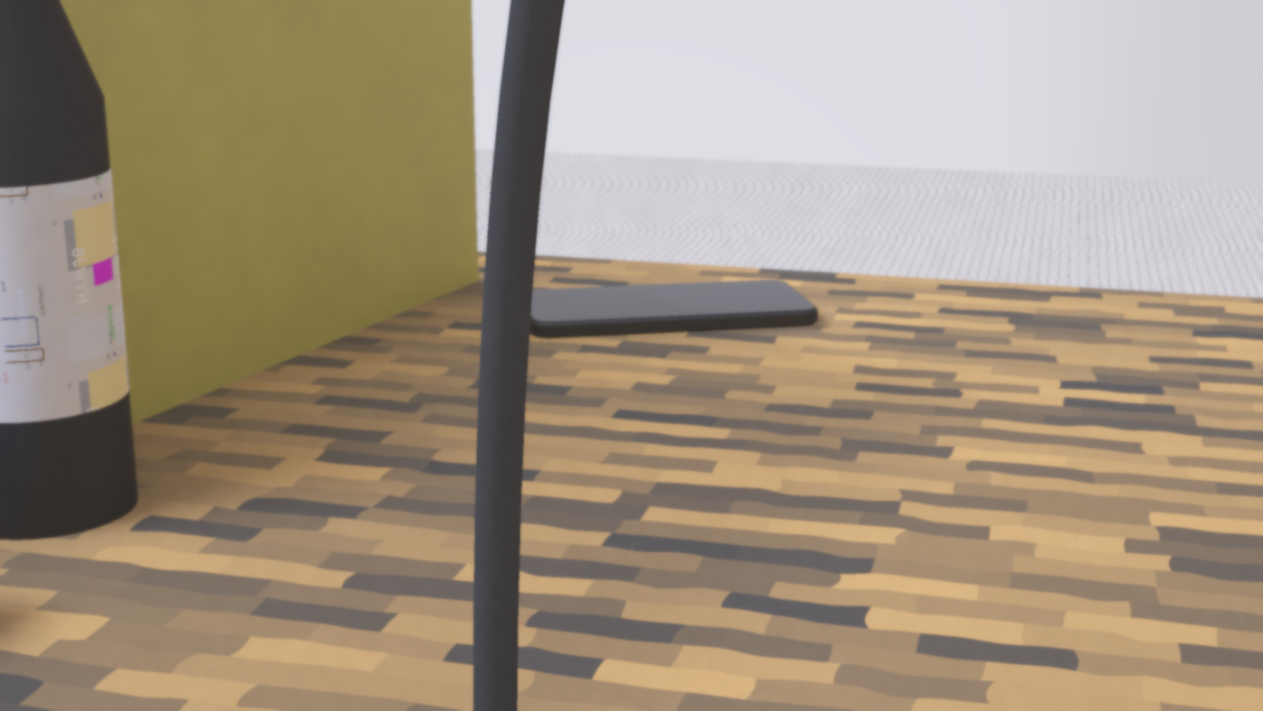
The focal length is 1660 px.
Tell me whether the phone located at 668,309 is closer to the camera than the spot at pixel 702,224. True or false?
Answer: True.
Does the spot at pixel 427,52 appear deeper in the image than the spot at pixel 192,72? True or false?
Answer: True.
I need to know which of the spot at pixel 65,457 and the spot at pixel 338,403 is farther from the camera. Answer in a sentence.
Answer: Seen from the camera, of the spot at pixel 65,457 and the spot at pixel 338,403 the further one is the spot at pixel 338,403.
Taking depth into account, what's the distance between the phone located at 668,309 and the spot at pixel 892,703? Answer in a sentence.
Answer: Taking depth into account, the phone located at 668,309 and the spot at pixel 892,703 are 38.6 cm apart.
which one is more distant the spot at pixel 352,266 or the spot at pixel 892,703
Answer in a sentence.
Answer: Checking the spot at pixel 352,266 against the spot at pixel 892,703, the farther from the camera turns out to be the spot at pixel 352,266.
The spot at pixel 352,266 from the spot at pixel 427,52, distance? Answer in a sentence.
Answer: The spot at pixel 352,266 and the spot at pixel 427,52 sit about 11.8 cm from each other.
